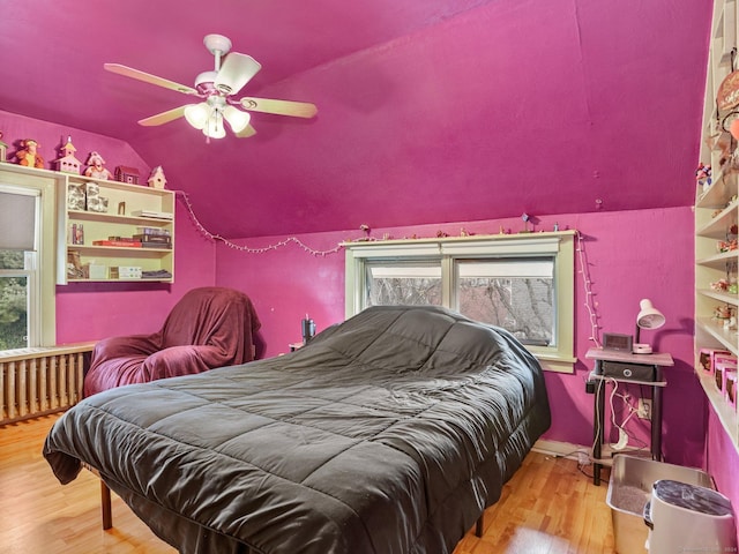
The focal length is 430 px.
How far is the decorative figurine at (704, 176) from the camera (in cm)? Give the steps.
Edges: (702, 162), (702, 190)
Actual span ≈ 14.0 cm
Span in pixels = 190 - 162 = 28 px
Depth = focal length · actual span / span in pixels = 430 · 14.0 / 28 = 215.0 cm
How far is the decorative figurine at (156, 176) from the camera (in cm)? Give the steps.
Edges: (160, 165), (160, 189)
Actual span ≈ 23.4 cm
Span in pixels = 189 - 165 = 24 px
Depth = focal length · actual span / span in pixels = 430 · 23.4 / 24 = 419.2 cm
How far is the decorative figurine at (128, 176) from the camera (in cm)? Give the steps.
Edges: (114, 172), (139, 177)
Actual span ≈ 24.4 cm
Span in pixels = √((139 - 114)² + (177 - 172)²) = 25 px
Depth = focal length · actual span / span in pixels = 430 · 24.4 / 25 = 419.7 cm
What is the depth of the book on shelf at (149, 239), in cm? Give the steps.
Edges: (133, 238), (172, 239)
Actual span ≈ 37.9 cm
Span in pixels = √((172 - 133)² + (239 - 238)²) = 39 px
Depth = focal length · actual span / span in pixels = 430 · 37.9 / 39 = 417.9 cm
